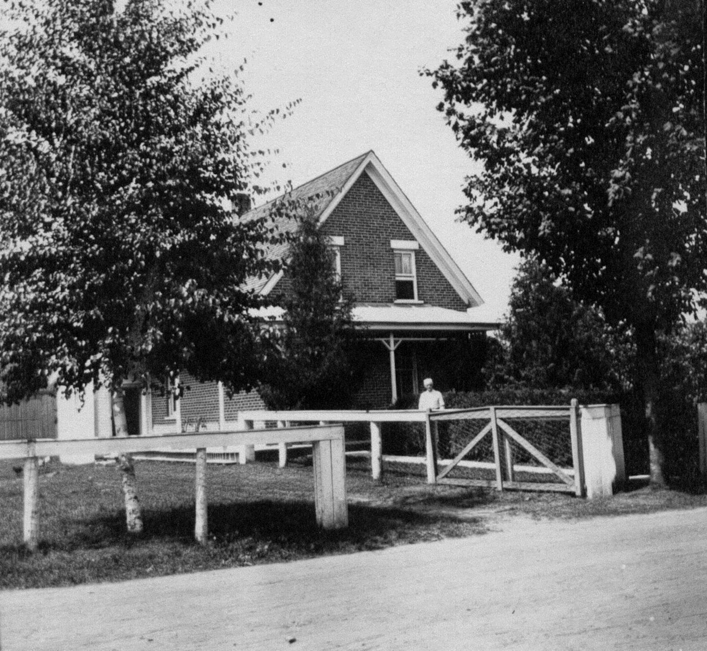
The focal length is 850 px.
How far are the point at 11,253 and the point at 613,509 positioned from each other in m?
7.80

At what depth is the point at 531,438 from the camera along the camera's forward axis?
46.2 feet

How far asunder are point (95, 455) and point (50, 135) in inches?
571

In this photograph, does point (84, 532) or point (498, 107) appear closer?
point (84, 532)

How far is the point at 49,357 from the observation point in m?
8.98

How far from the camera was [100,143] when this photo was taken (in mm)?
9016

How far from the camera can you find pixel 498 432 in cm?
1289

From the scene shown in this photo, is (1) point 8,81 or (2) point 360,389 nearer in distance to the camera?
(1) point 8,81

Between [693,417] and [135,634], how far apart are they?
10847mm

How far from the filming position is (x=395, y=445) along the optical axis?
697 inches

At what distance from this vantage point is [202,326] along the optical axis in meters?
9.38

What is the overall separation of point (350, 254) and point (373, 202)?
180 cm

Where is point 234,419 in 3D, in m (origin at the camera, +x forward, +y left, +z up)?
(22.06, 3.09, -2.43)

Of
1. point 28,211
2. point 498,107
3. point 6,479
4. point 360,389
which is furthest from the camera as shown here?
point 360,389

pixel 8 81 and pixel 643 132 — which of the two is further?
pixel 643 132

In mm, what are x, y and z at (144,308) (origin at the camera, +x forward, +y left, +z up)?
(8711, 2146, 179)

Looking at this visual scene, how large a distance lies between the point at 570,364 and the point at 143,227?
39.8 ft

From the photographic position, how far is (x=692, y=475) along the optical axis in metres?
13.5

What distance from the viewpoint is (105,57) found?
358 inches

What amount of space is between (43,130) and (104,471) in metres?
11.2

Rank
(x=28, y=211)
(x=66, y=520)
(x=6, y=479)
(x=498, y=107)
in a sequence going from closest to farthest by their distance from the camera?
(x=28, y=211) < (x=66, y=520) < (x=498, y=107) < (x=6, y=479)

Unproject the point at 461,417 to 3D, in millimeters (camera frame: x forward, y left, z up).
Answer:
(13492, -1716, -1470)

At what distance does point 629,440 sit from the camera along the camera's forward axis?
14.0 metres
